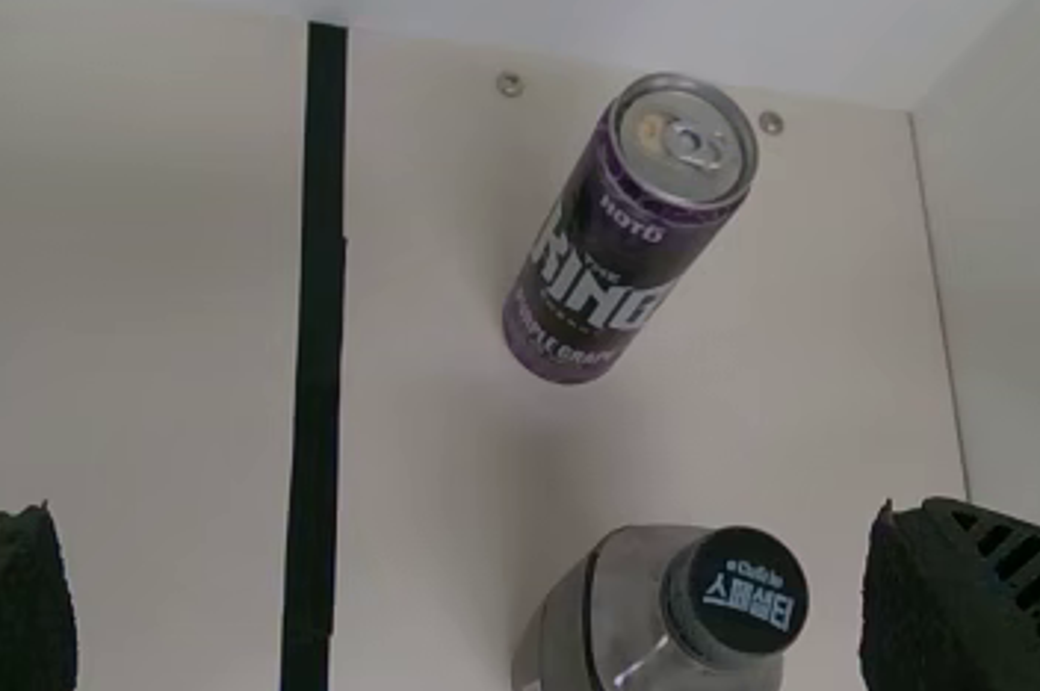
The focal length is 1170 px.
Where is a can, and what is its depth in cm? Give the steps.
Pixel: (663, 169)
Edge pixels: (566, 183), (681, 275)
Apparent size = √((681 − 566)² + (275 − 183)²) = 147 px
True size ≈ 5.4 cm
Depth = focal length × true size / apparent size = 1170 × 5.4 / 147 = 43.0 cm
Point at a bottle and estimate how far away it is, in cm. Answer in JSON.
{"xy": [663, 633], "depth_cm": 34.5}
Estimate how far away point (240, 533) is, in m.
0.46
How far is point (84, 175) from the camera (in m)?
0.49
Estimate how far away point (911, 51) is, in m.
0.59
